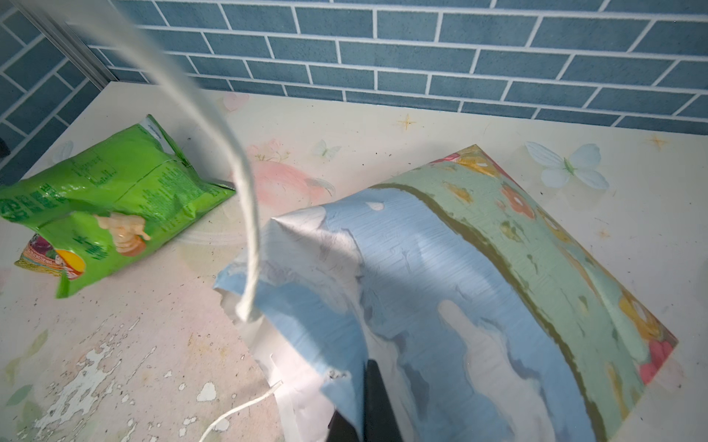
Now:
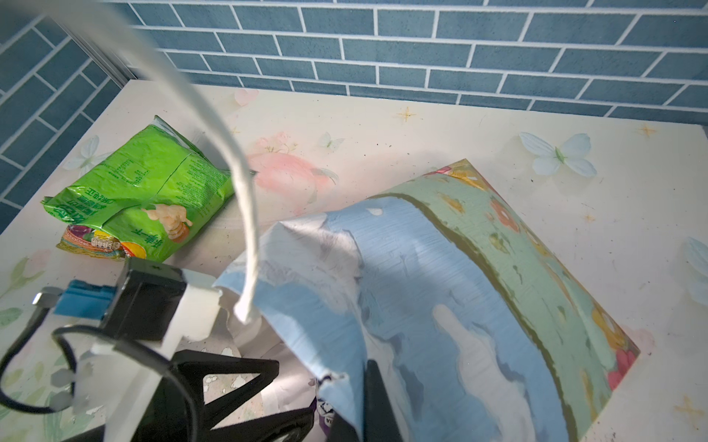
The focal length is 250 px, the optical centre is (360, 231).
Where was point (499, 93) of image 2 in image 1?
[503, 101]
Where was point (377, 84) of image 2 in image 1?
[375, 90]
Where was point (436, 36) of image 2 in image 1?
[439, 40]
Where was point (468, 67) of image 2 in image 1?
[472, 74]
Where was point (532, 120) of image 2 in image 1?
[538, 130]
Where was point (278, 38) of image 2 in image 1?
[270, 39]
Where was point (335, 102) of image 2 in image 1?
[331, 108]
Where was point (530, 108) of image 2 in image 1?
[535, 117]
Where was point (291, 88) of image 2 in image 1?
[284, 93]
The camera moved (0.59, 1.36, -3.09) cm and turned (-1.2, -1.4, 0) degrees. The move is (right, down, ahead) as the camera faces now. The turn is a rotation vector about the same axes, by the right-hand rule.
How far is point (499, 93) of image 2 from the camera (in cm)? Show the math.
Match in image 1: (503, 101)
Lens distortion: small, but non-square pixels can throw off triangulation
Depth ≈ 44.1 cm
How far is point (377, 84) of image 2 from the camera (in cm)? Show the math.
Match in image 1: (375, 90)
Lens distortion: small, but non-square pixels can throw off triangulation
Depth ≈ 47.9 cm
